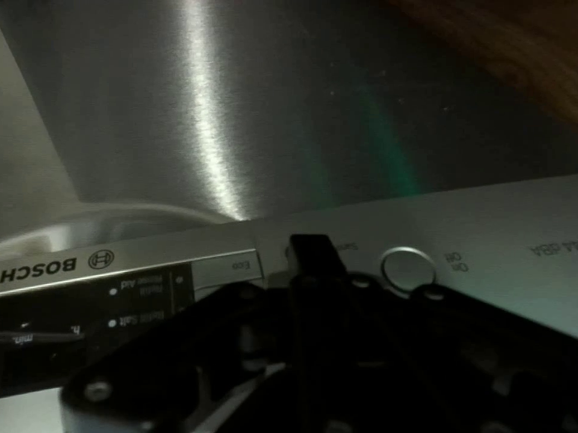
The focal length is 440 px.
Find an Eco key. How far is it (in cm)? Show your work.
Position in the image: (224, 269)
Edge pixels: (192, 275), (258, 264)
Size in the image = √((258 − 192)² + (275 − 264)²) = 67 px
Real size ≈ 2.8 cm
Depth = focal length × real size / size in the image = 440 × 2.8 / 67 = 18.4 cm
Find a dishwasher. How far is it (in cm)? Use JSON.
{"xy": [128, 107], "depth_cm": 35.4}
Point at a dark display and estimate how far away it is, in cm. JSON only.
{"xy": [49, 331], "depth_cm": 17.6}
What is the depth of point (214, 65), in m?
0.400
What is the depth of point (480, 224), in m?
0.191
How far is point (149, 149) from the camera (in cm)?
30.0
